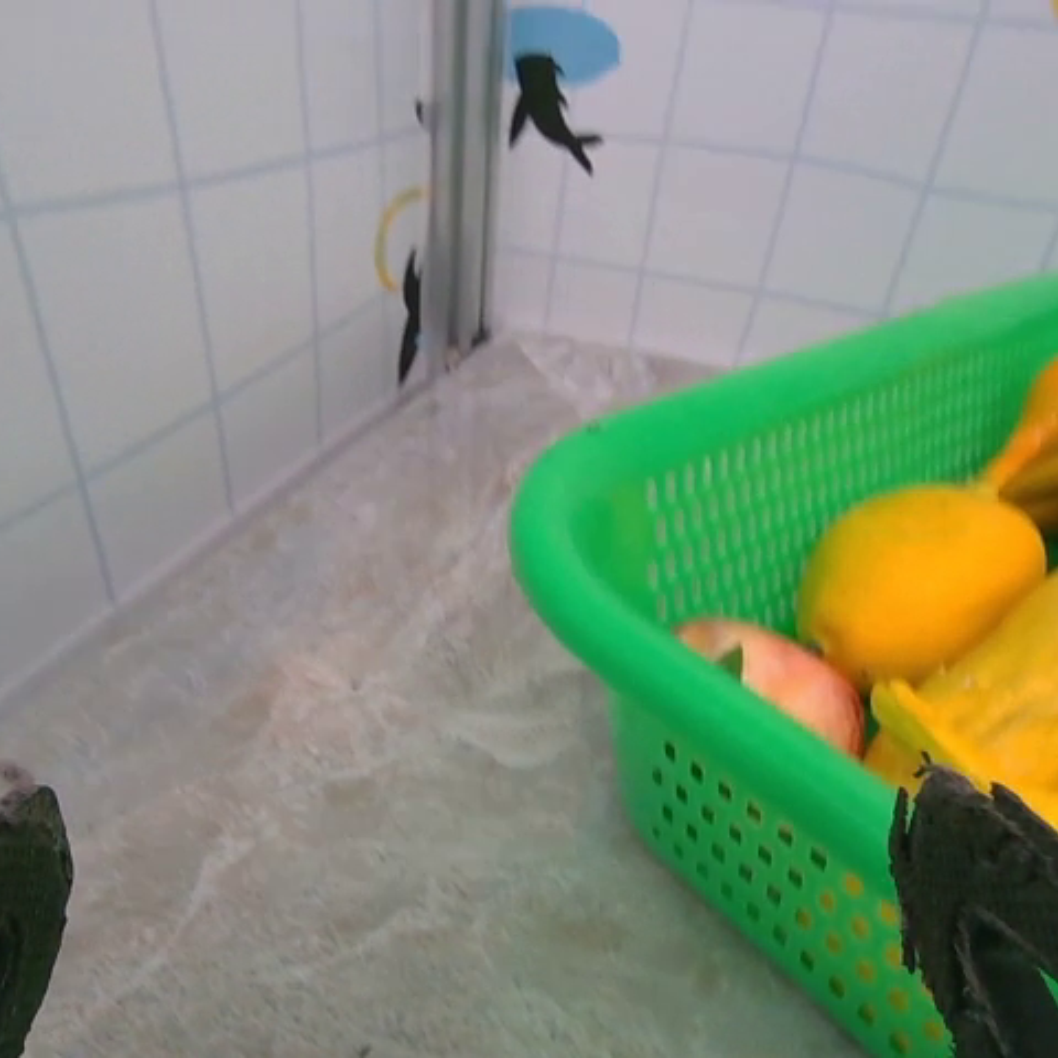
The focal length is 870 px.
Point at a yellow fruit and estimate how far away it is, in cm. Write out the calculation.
Pixel: (918, 578)
Endpoints: (854, 507), (973, 641)
Size in pixels = sqrt((973 - 854)^2 + (641 - 507)^2) = 179 px
Actual size ≈ 5.5 cm
Depth = focal length * actual size / size in pixels = 870 * 5.5 / 179 = 26.7 cm
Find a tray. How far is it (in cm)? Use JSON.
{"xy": [671, 688], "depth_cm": 15.5}
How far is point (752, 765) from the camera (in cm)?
14.4
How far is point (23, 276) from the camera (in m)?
0.30
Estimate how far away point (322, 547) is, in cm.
35.0
